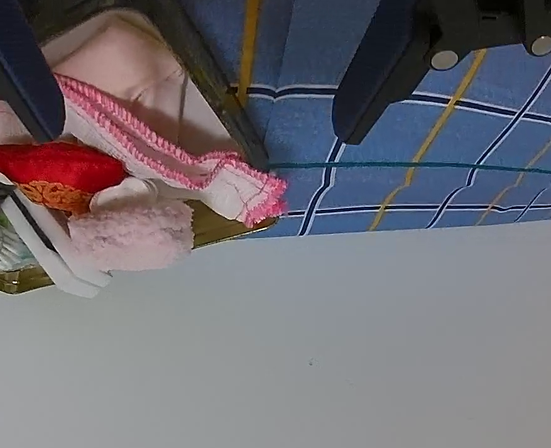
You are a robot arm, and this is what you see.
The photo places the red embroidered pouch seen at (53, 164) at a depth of 16.5 cm.
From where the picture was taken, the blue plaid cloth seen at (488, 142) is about 29.9 cm away.
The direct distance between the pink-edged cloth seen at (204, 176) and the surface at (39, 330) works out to 26.2 cm.
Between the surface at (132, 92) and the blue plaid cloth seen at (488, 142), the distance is 28.7 cm.
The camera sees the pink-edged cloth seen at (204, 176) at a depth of 19.1 cm.
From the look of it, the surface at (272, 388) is 33.1 cm from the camera.
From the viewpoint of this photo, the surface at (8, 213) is 21.6 cm away.
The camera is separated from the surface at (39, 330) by 31.5 cm.
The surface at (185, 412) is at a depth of 30.7 cm.
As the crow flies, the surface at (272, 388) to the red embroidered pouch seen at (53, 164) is 26.8 cm.
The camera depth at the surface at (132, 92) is 17.4 cm.
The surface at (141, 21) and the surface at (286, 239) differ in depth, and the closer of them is the surface at (141, 21).
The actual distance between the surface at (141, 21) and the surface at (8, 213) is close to 16.3 cm.
